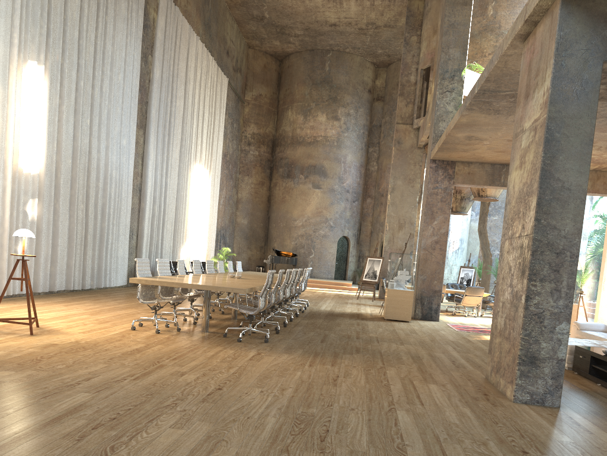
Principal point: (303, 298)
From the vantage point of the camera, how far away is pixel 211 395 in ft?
14.4

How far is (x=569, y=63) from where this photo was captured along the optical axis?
4830mm

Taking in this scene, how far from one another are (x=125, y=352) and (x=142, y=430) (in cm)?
258

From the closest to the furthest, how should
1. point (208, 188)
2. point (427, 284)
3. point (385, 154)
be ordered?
point (427, 284) < point (208, 188) < point (385, 154)

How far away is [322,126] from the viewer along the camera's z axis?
2586cm

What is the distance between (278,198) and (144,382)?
23243mm

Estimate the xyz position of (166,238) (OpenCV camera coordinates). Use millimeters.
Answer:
(-4518, -1958, 17151)

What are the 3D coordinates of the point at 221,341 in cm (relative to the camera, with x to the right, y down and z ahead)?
(-112, 59, 710)

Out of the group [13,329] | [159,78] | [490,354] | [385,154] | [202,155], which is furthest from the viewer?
[385,154]

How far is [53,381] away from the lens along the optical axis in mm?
4398

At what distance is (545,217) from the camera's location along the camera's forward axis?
16.2 feet

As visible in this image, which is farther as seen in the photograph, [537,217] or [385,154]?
[385,154]

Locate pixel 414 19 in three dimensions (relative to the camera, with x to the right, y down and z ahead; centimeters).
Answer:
(403, -1017, 1900)

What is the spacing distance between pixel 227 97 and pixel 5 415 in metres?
22.1

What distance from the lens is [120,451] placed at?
304cm

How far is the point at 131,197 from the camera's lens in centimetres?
1470

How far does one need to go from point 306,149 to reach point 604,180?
16277mm

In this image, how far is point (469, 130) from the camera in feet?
31.8

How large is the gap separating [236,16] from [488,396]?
2261cm

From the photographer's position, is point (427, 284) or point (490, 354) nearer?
point (490, 354)

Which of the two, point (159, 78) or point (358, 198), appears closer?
point (159, 78)

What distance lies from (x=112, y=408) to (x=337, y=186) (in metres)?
23.5

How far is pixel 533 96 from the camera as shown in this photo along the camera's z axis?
210 inches
